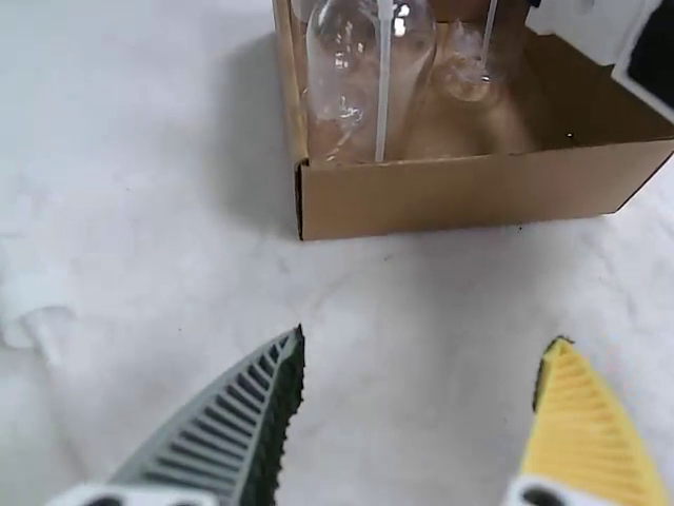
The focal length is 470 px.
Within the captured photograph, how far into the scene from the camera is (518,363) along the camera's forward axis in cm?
18.6

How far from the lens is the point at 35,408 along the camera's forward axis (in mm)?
165

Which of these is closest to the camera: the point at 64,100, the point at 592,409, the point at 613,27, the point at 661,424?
the point at 592,409

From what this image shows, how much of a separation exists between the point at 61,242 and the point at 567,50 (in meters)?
0.249

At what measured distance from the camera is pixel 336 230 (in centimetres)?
20.0

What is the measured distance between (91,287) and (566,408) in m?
0.173

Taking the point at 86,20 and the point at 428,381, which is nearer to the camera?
the point at 428,381

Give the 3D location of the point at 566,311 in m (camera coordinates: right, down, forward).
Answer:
(0.095, 0.024, 0.199)

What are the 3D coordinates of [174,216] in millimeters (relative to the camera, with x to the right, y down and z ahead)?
(-72, -17, 210)

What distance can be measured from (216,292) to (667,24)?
0.167 meters

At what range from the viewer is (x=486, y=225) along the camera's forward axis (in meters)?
0.218

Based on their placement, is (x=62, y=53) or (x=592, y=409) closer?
(x=592, y=409)

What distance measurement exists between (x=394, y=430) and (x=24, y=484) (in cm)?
12.3

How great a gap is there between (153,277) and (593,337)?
7.11 inches

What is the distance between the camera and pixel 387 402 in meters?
0.175

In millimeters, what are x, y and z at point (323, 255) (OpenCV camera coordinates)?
(-6, 0, 205)

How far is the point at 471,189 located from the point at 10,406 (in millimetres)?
187

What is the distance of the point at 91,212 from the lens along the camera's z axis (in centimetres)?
20.8

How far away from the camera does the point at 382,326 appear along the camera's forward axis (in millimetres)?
190

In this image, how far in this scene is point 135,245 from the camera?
0.201m

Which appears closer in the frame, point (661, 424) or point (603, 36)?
point (603, 36)

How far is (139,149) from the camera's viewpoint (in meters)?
0.228

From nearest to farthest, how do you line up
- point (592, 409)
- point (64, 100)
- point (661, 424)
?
point (592, 409), point (661, 424), point (64, 100)
